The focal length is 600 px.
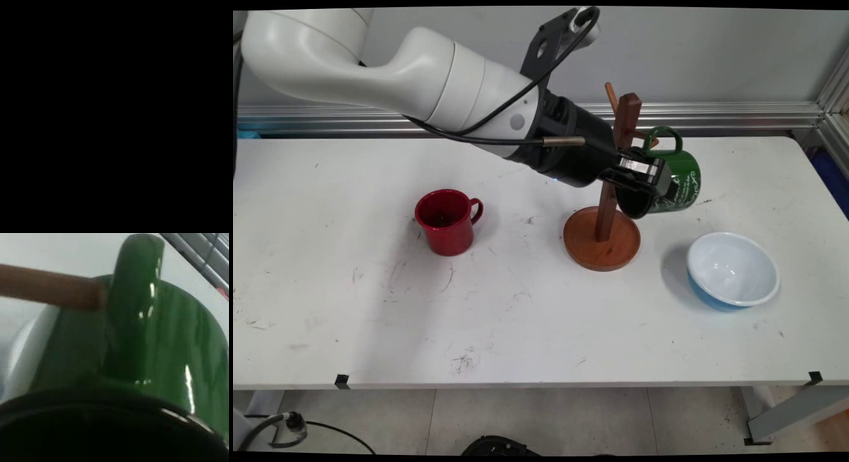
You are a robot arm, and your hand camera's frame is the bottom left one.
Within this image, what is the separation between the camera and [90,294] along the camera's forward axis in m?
0.17

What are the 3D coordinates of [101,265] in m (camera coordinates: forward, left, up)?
(0.650, 0.014, 0.089)

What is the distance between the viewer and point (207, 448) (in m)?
0.15

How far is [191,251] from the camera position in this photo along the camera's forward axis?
0.90 meters

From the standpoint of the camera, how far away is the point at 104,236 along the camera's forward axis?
2.225ft

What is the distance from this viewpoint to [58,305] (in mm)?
173

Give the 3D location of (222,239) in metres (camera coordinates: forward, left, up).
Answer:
(0.889, -0.161, 0.161)

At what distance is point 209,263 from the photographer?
90.3 centimetres

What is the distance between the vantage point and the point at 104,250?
2.187ft

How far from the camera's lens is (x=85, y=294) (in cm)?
17.0

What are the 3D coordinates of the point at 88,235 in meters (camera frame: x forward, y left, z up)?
(0.665, 0.028, 0.124)

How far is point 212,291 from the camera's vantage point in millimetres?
731
